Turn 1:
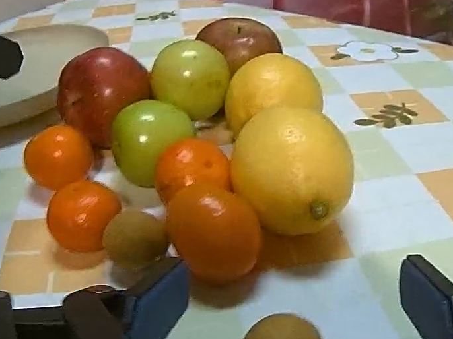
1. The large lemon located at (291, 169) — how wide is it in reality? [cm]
5.2
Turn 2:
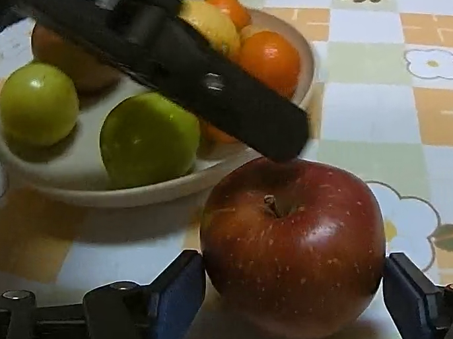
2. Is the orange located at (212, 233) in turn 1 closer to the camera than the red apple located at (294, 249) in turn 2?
no
